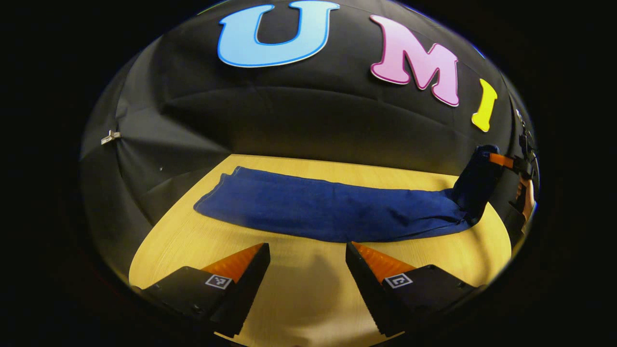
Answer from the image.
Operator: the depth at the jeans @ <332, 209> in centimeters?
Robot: 31.6
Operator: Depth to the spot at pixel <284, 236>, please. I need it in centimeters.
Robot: 25.8
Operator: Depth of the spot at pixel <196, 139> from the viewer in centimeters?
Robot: 42.6
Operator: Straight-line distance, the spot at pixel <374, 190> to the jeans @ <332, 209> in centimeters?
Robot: 14.2
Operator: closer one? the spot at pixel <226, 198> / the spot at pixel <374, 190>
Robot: spot at pixel <226, 198>
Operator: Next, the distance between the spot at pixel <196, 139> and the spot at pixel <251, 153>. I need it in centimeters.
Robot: 22.0
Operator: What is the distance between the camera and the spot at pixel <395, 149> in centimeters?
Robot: 44.0
